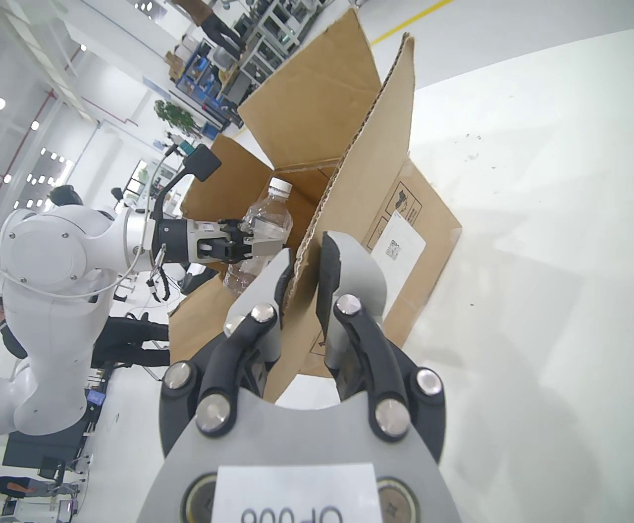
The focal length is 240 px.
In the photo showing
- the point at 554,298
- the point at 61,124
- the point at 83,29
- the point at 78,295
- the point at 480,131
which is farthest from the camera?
the point at 61,124

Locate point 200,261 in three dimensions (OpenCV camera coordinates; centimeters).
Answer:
(-12.7, 0.8, 29.1)

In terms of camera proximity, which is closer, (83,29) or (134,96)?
(83,29)

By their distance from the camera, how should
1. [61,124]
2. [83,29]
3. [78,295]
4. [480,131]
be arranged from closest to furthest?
[78,295], [480,131], [83,29], [61,124]

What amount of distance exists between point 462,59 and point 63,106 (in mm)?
7371

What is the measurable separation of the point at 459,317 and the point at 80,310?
44.5 cm

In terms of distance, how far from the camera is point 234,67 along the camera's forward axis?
4.350 meters

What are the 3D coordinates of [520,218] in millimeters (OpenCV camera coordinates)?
(250, -44, 256)

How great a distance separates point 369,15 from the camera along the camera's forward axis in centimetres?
236.5

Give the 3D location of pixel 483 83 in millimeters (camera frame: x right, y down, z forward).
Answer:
(296, -283, 355)

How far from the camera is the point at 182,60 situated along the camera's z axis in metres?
4.639

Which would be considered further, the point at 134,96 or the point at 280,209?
the point at 134,96

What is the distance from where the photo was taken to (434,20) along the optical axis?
151.9 cm

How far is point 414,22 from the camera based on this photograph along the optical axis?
1.691 metres

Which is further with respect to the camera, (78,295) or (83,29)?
(83,29)

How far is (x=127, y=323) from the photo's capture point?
185.7cm

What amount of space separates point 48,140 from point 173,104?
2721mm

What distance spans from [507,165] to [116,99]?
7476mm

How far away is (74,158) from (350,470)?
7526 mm

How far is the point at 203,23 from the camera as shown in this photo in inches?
153.16

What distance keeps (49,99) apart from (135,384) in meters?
6.032

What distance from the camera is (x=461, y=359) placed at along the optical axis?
249mm

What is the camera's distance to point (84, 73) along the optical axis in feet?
15.264
